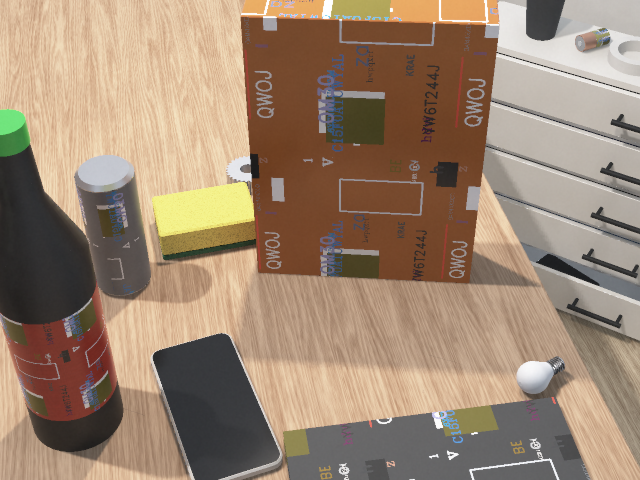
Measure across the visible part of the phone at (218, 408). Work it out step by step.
Physical span ≈ 7.4 cm
Opposite edges: (172, 424), (256, 395)
Apparent span = sqrt((256 - 172)^2 + (424 - 395)^2) = 89 px
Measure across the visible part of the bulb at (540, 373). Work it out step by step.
Physical span ≈ 2.3 cm
Opposite edges: (538, 362), (543, 389)
Apparent span = sqrt((543 - 538)^2 + (389 - 362)^2) = 27 px
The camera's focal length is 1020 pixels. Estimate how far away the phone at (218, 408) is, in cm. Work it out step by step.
Depth = focal length * physical span / apparent span = 1020 * 7.4 / 89 = 84.8 cm
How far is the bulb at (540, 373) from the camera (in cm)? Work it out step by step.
Depth = focal length * physical span / apparent span = 1020 * 2.3 / 27 = 86.9 cm
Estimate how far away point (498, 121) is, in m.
2.110
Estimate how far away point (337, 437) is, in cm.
83.1
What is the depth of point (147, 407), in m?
0.872
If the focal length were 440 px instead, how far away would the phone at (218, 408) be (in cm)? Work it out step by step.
Depth = focal length * physical span / apparent span = 440 * 7.4 / 89 = 36.6 cm
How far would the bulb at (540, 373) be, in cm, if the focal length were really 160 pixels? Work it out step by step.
Depth = focal length * physical span / apparent span = 160 * 2.3 / 27 = 13.6 cm
